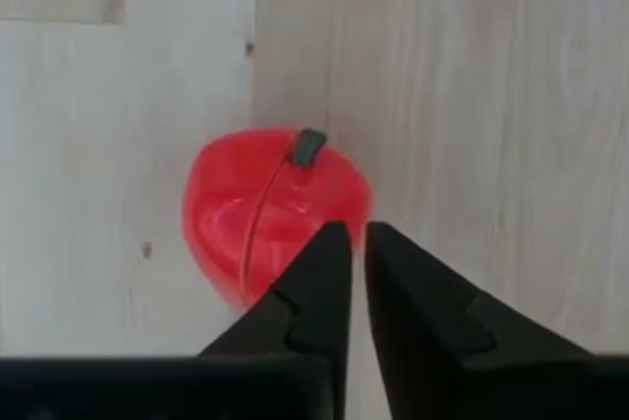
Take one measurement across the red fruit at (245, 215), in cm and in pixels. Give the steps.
Physical size ≈ 5.5 cm
Edge pixels: (190, 247), (346, 158)
Apparent size = √((346 − 190)² + (247 − 158)²) = 180 px
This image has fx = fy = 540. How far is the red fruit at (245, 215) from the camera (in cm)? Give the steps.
Depth = focal length × physical size / apparent size = 540 × 5.5 / 180 = 16.5 cm
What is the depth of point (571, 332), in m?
0.207
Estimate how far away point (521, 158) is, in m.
0.197
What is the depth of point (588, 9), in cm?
19.1
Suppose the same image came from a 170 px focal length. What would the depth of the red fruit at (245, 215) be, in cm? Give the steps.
Depth = focal length × physical size / apparent size = 170 × 5.5 / 180 = 5.2 cm
